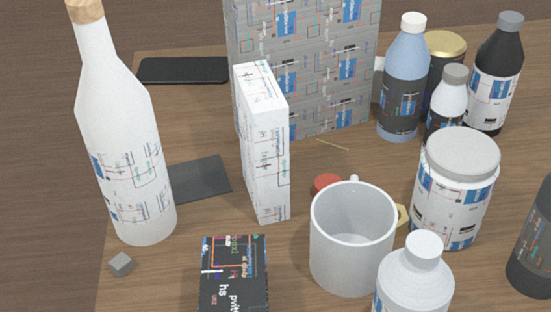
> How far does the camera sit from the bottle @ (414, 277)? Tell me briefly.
The camera is separated from the bottle @ (414, 277) by 0.456 m.
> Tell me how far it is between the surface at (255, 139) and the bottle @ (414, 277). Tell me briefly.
A string stretched from the surface at (255, 139) to the bottle @ (414, 277) would measure 0.219 m.
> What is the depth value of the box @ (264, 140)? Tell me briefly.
The camera is separated from the box @ (264, 140) by 0.583 m.
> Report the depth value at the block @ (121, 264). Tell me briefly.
The block @ (121, 264) is at a depth of 0.618 m.
